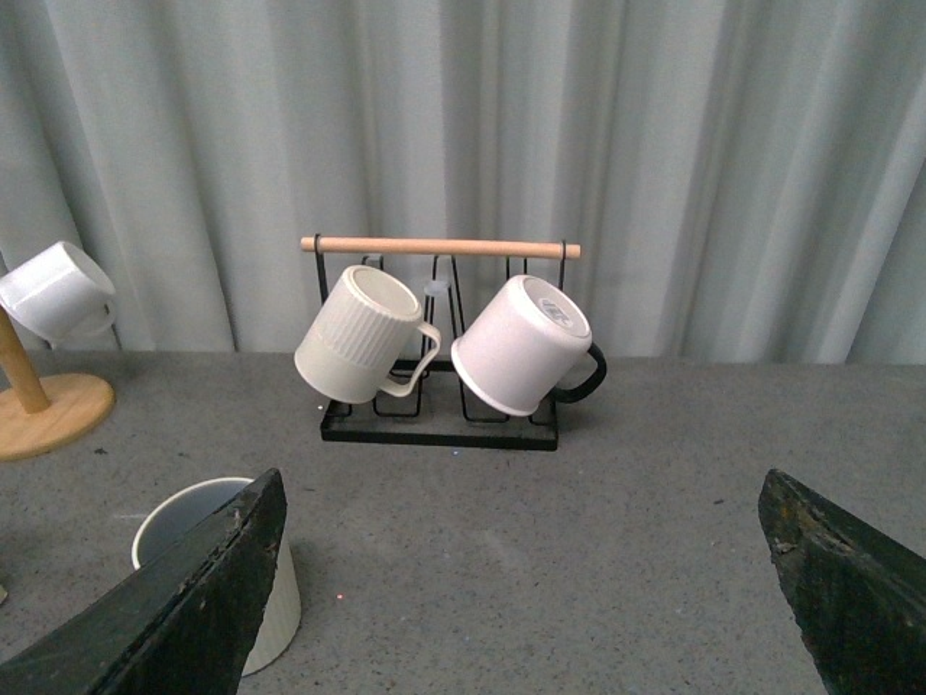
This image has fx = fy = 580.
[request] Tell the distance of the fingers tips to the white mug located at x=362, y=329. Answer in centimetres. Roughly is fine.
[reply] 38 centimetres
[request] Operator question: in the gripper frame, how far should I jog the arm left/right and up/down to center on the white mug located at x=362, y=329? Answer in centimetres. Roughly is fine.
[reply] left 9 centimetres, down 15 centimetres
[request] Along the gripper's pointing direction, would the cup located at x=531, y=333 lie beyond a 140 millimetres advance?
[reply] yes
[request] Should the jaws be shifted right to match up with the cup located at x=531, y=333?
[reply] yes
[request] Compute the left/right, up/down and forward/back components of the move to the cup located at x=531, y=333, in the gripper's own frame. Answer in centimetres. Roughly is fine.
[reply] right 4 centimetres, down 14 centimetres, forward 32 centimetres
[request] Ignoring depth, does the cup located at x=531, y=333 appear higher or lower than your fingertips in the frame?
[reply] higher
